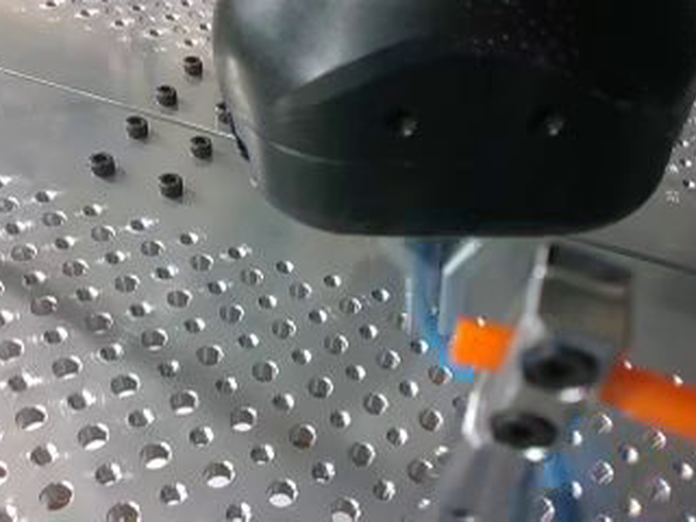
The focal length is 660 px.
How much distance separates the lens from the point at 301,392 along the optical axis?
0.750 ft

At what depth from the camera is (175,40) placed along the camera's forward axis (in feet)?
1.224

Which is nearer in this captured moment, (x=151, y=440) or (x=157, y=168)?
(x=151, y=440)

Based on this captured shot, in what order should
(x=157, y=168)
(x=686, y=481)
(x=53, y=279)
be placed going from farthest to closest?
(x=157, y=168) > (x=53, y=279) > (x=686, y=481)

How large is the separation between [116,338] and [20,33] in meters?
0.207

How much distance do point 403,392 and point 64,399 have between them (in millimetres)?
112

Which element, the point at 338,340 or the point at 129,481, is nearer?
the point at 129,481

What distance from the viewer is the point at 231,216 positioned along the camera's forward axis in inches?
11.22

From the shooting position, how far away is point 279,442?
21.4 centimetres

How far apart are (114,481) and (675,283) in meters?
0.244

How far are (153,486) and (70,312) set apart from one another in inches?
2.94

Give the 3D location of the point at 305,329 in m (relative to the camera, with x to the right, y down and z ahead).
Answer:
(-0.016, 0.026, 0.248)

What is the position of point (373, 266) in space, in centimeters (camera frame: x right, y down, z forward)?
(1.0, 0.2, 27.6)

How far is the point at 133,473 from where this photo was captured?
20.2 cm

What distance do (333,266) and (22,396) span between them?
0.120m

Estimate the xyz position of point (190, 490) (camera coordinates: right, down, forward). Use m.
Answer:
(-0.047, 0.069, 0.200)

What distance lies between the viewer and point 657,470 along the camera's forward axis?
0.226 metres

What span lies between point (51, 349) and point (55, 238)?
53 mm

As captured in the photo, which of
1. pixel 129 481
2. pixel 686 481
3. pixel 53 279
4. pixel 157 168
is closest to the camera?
pixel 129 481

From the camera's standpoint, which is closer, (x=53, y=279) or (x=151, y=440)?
(x=151, y=440)

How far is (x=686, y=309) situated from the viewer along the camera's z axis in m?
0.284

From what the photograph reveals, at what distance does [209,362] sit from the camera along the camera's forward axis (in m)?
0.235

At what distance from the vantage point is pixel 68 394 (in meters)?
0.218
